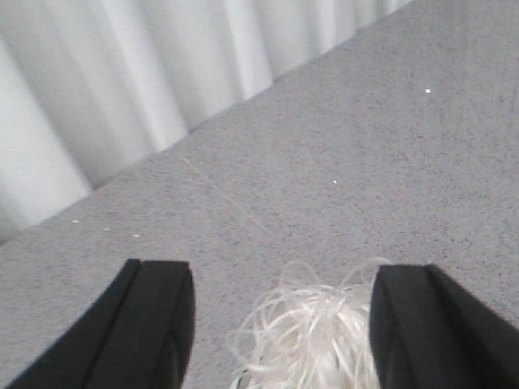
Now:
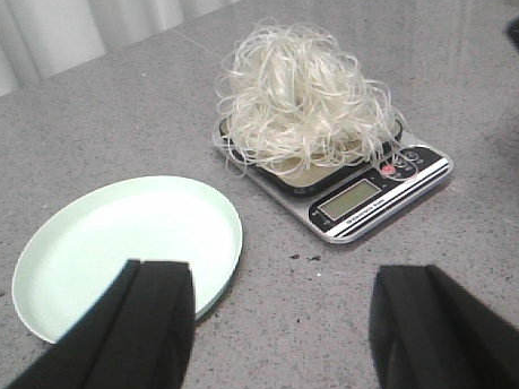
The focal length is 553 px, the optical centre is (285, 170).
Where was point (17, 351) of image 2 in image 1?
out of view
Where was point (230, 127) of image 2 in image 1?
out of view
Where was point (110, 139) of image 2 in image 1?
hidden
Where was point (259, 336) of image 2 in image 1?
out of view
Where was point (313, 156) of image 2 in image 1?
out of view
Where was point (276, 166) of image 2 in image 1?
out of view
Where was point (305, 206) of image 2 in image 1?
out of view
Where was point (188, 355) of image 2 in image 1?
on the gripper
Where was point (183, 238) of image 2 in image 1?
out of view
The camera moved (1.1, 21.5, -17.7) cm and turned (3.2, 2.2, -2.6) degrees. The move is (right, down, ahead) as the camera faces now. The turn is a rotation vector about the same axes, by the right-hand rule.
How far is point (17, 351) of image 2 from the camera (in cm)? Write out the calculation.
Same point in image 1: out of view, so can't triangulate
Depth ≈ 41.2 cm
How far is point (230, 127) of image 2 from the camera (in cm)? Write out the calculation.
Same point in image 1: out of view, so can't triangulate
Depth ≈ 52.3 cm
